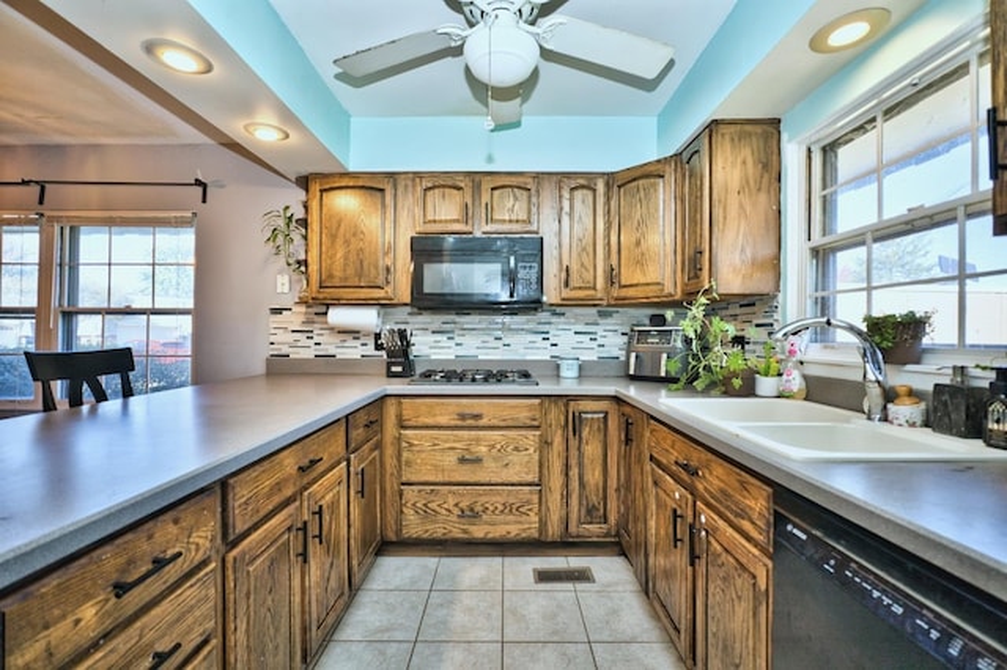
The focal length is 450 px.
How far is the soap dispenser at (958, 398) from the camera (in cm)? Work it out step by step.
Edges: (958, 366), (958, 437)
True size: about 17.2 cm
Apparent size = 437 - 366 = 71 px
Distance = focal length * true size / apparent size = 450 * 17.2 / 71 = 109.0 cm
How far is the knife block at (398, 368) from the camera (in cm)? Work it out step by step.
Edges: (385, 367), (415, 367)
True size: about 17.0 cm
Apparent size = 415 - 385 = 30 px
Distance = focal length * true size / apparent size = 450 * 17.0 / 30 = 255.0 cm
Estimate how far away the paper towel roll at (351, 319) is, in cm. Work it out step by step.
Edges: (326, 318), (381, 319)
True size: about 31.9 cm
Apparent size = sqrt((381 - 326)^2 + (319 - 318)^2) = 55 px
Distance = focal length * true size / apparent size = 450 * 31.9 / 55 = 261.0 cm
